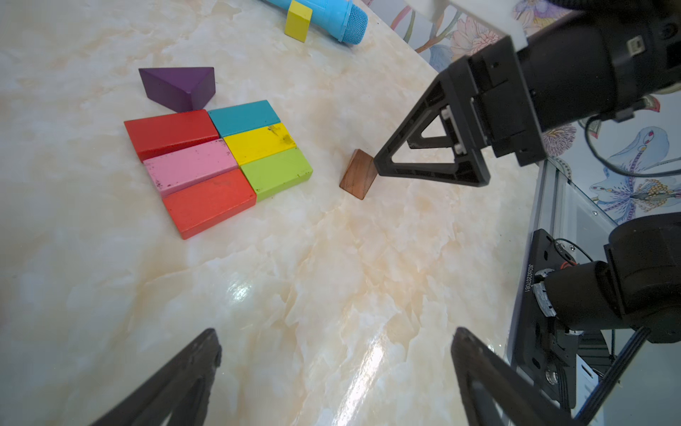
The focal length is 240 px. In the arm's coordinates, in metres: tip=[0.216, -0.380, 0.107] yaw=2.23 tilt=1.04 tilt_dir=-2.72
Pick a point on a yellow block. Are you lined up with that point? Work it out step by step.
Yellow block: pixel (252, 145)
Where the gripper would land if lowered straight down: (287, 348)
Error right in the image ≈ -0.051 m
Error up in the image ≈ 0.150 m
Image right, in the arm's axes = (cos(yaw), sin(yaw)) = (cos(2.23), sin(2.23)) = (-0.612, 0.790)
Image up, in the arm's axes = (-sin(yaw), cos(yaw)) = (-0.790, -0.612)
Move = error right × image right + error up × image up = -0.051 × (-0.612, 0.790) + 0.150 × (-0.790, -0.612) = (-0.087, -0.132) m
Target = tip + move = (0.216, -0.380) + (-0.087, -0.132) = (0.129, -0.512) m
Distance to move = √((-0.087)² + (-0.132)²) = 0.158 m
Lined up (within 0.02 m)? 0.158 ≥ 0.02, so no
